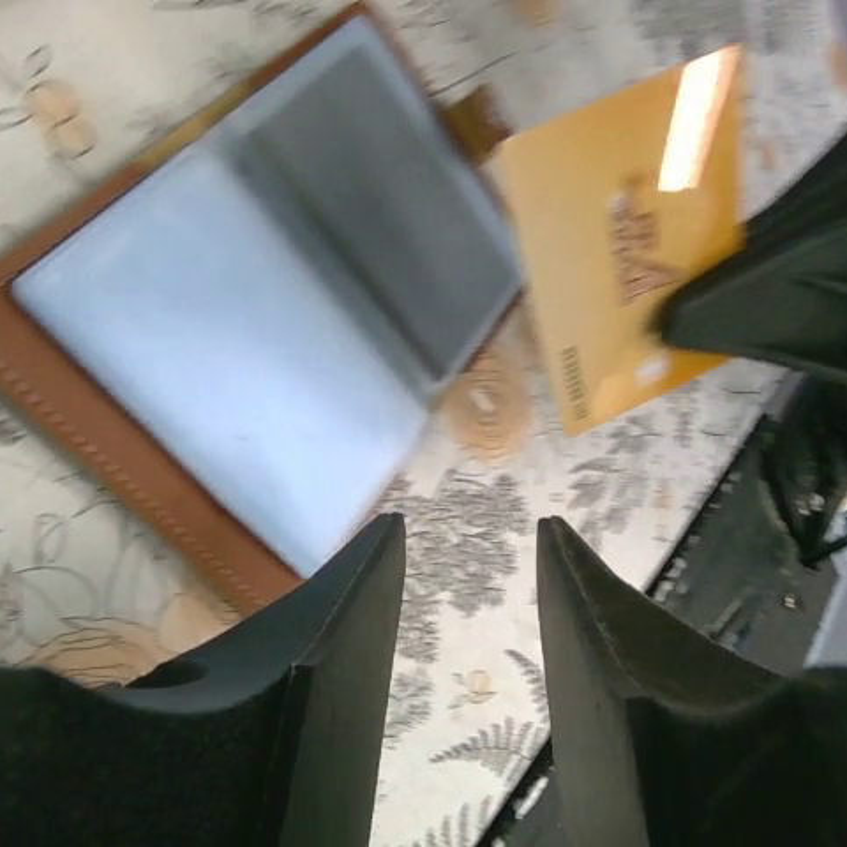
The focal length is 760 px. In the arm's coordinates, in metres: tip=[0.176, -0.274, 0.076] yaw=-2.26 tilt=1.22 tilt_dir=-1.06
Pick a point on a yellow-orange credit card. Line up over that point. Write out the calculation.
Yellow-orange credit card: at (632, 249)
Going straight down, the gripper lands at: (312, 536)
Error right in the image: about 0.029 m
Error up in the image: about 0.061 m
Image right, in the arm's axes = (cos(yaw), sin(yaw)) = (cos(-2.26), sin(-2.26)) = (-0.636, -0.772)
Image up, in the arm's axes = (-sin(yaw), cos(yaw)) = (0.772, -0.636)
Move = error right * image right + error up * image up = 0.029 * (-0.636, -0.772) + 0.061 * (0.772, -0.636) = (0.029, -0.061) m
Target = tip + move = (0.176, -0.274) + (0.029, -0.061) = (0.205, -0.335) m
Distance to move = sqrt(0.029^2 + (-0.061)^2) = 0.068 m
Lined up before moving (within 0.02 m)? 0.068 >= 0.02, so no
